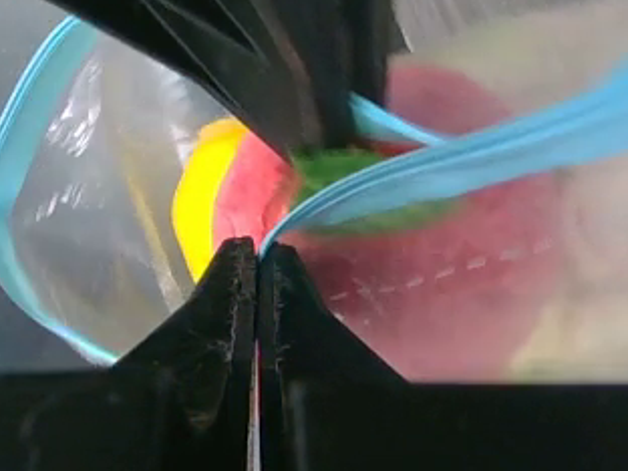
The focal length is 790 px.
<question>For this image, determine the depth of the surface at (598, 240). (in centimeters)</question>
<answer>34.4 centimeters</answer>
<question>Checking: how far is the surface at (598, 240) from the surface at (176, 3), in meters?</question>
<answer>0.273 meters</answer>
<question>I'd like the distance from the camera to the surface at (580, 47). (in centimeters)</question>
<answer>34.3 centimeters</answer>
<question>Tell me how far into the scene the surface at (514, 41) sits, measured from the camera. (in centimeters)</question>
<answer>35.9 centimeters</answer>
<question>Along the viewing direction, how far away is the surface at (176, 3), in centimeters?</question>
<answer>11.3 centimeters</answer>
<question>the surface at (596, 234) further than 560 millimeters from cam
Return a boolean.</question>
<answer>False</answer>
